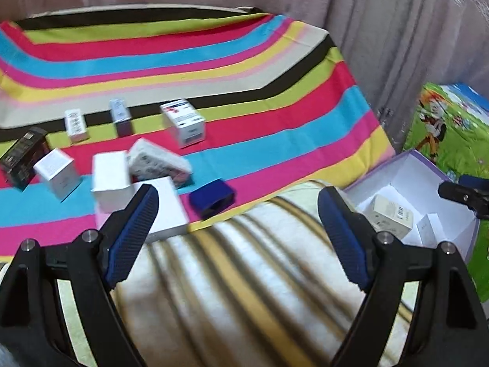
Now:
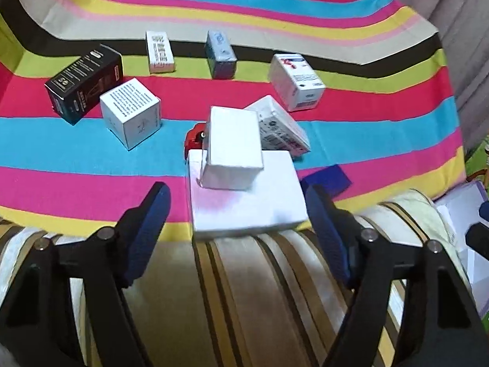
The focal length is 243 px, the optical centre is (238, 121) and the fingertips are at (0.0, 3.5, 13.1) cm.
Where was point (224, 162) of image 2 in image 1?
[100, 188]
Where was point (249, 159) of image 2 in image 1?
[117, 184]
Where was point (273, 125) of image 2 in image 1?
[146, 159]
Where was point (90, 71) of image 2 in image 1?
[26, 148]
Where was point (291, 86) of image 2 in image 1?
[175, 127]
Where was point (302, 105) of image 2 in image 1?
[190, 140]
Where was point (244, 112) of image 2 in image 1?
[116, 153]
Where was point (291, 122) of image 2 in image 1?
[167, 154]
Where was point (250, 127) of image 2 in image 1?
[118, 162]
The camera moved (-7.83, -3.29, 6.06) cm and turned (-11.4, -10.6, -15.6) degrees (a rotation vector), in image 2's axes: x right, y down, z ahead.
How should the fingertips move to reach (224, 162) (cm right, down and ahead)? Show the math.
Match in image 1: (100, 188)
Lens distortion: too large to triangulate
Depth by eye ≈ 13.8 cm
Right of the camera = (x - centre x) * depth / focal length = (224 - 238) * 13.8 / 243 = -0.8 cm
Down from the camera = (y - centre y) * depth / focal length = (162 - 121) * 13.8 / 243 = 2.3 cm
From the fingertips = (right, down, depth) - fingertips = (-0.8, 2.3, 13.8) - (0.0, 3.5, 13.1) = (-0.8, -1.2, 0.7) cm
Between the fingers? maybe
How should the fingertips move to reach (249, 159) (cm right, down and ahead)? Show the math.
Match in image 1: (117, 184)
Lens distortion: too large to triangulate
Depth by eye ≈ 14.2 cm
Right of the camera = (x - centre x) * depth / focal length = (249 - 238) * 14.2 / 243 = 0.6 cm
Down from the camera = (y - centre y) * depth / focal length = (159 - 121) * 14.2 / 243 = 2.2 cm
From the fingertips = (right, down, depth) - fingertips = (0.6, 2.2, 14.2) - (0.0, 3.5, 13.1) = (0.6, -1.3, 1.1) cm
Between the fingers? maybe
